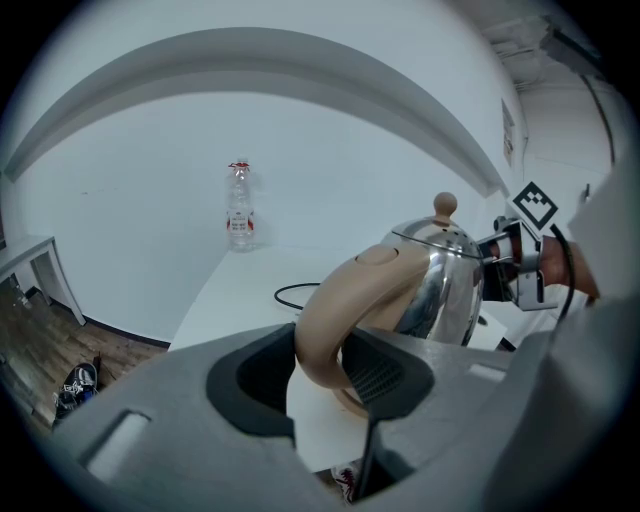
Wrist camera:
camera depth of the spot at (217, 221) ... 0.48 m
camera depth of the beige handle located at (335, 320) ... 0.08 m
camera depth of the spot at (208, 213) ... 0.46 m
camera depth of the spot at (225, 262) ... 0.41 m
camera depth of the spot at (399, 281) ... 0.08 m
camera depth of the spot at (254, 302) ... 0.30 m
